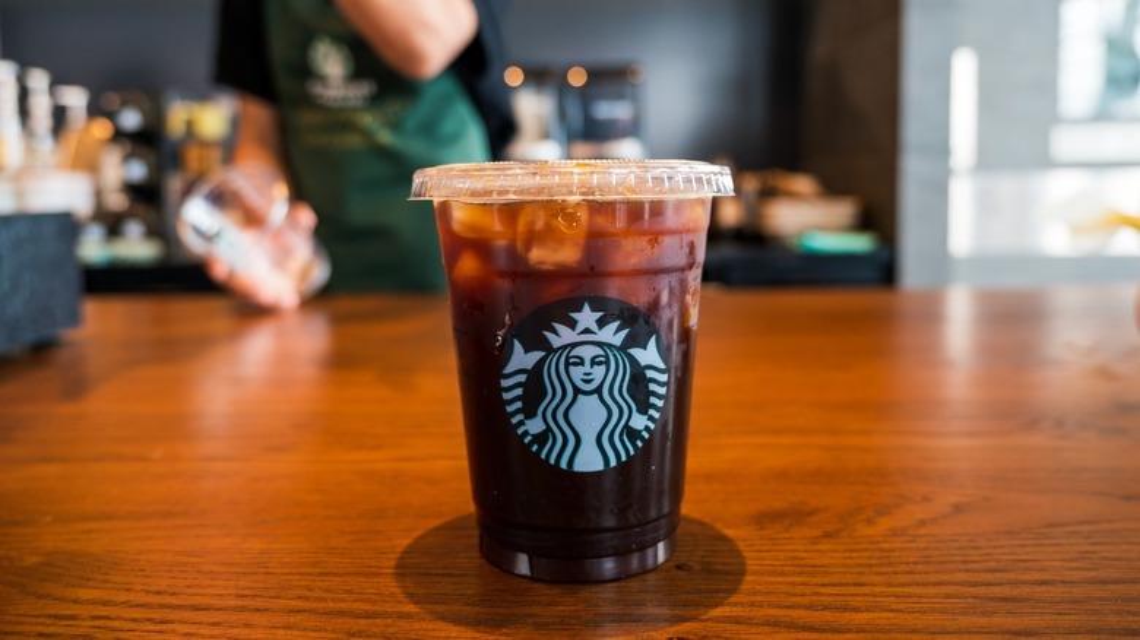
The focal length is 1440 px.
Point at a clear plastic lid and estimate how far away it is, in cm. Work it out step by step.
Position in the image: (572, 180)
Endpoints: (414, 183), (730, 180)
Span in the image = √((730 − 414)² + (183 − 180)²) = 316 px
Actual span ≈ 10.1 cm
Depth = focal length × actual span ÷ span in the image = 1440 × 10.1 ÷ 316 = 46.0 cm
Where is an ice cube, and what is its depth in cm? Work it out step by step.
Position in the image: (553, 233)
Endpoints: (518, 250), (588, 215)
Span in the image = √((588 − 518)² + (250 − 215)²) = 78 px
Actual span ≈ 2.5 cm
Depth = focal length × actual span ÷ span in the image = 1440 × 2.5 ÷ 78 = 46.2 cm
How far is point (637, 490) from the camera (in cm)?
47.6
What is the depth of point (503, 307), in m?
0.465
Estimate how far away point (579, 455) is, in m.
0.466
